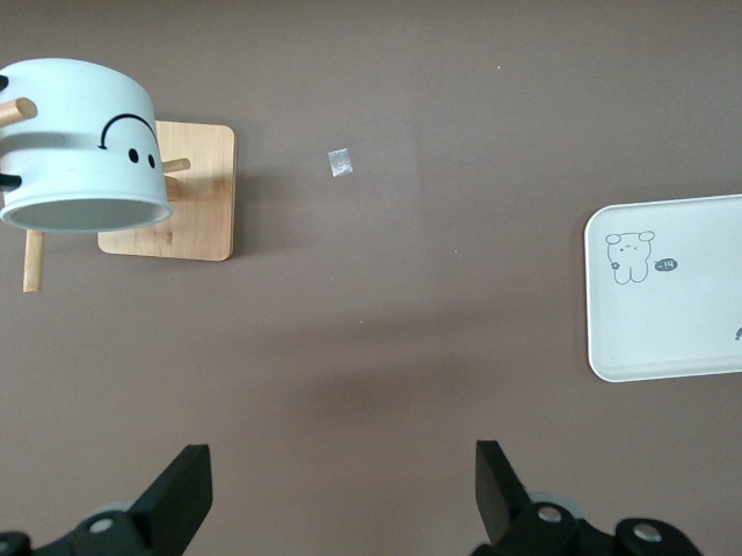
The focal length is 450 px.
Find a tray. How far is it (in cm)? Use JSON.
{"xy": [663, 261], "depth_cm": 54.6}
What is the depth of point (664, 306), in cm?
55.2
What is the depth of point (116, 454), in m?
0.579
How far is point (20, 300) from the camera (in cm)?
55.7
